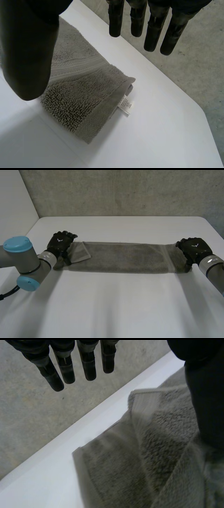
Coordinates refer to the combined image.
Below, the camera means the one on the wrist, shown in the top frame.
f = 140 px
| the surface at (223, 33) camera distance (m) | 0.483 |
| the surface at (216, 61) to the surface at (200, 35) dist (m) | 0.115 |
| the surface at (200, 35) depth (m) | 0.511 |
